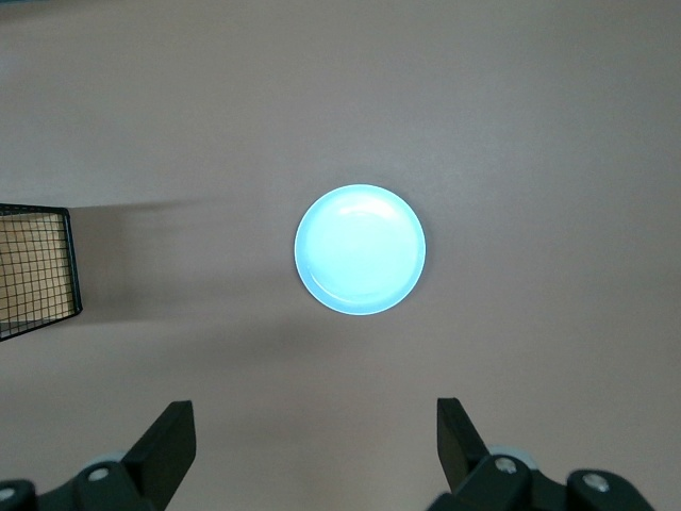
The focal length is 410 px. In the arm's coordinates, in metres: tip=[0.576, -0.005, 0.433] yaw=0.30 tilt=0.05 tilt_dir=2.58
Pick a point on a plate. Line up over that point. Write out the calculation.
Plate: at (360, 242)
Spot straight below the gripper: (342, 274)
Offset right in the image ~ 0.026 m
Offset up in the image ~ 0.047 m
Image right, in the arm's axes = (cos(yaw), sin(yaw)) = (cos(0.30), sin(0.30)) = (0.955, 0.296)
Image up, in the arm's axes = (-sin(yaw), cos(yaw)) = (-0.296, 0.955)
Move = offset right * image right + offset up * image up = 0.026 * (0.955, 0.296) + 0.047 * (-0.296, 0.955) = (0.011, 0.053) m
Target = tip + move = (0.576, -0.005) + (0.011, 0.053) = (0.587, 0.048) m
Distance to move = sqrt(0.011**2 + 0.053**2) = 0.054 m
Lined up already (within 0.02 m)? 0.054 >= 0.02, so no
